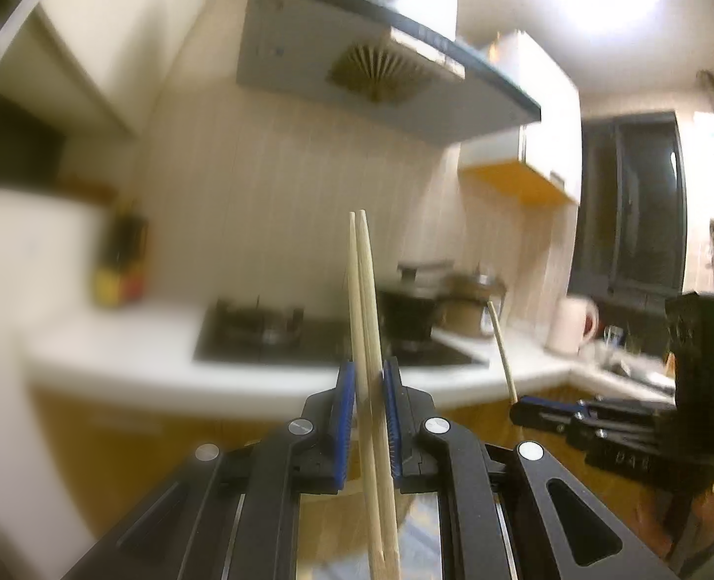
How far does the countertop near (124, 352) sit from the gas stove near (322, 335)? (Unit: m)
0.508 metres.
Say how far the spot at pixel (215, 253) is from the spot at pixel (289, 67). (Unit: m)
0.647 metres.
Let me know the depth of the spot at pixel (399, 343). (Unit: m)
0.843 metres.
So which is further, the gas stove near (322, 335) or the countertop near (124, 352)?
The gas stove.
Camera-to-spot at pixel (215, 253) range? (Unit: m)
0.906 metres.
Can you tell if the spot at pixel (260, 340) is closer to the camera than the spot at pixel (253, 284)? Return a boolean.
True
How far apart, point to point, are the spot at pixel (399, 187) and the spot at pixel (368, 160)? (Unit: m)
0.164 metres.
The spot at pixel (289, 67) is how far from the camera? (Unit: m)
0.746 metres.
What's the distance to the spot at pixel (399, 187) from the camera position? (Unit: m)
1.125 metres.
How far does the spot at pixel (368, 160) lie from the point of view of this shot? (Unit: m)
1.056 metres.
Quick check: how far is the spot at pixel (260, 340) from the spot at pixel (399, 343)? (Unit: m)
0.390 metres.
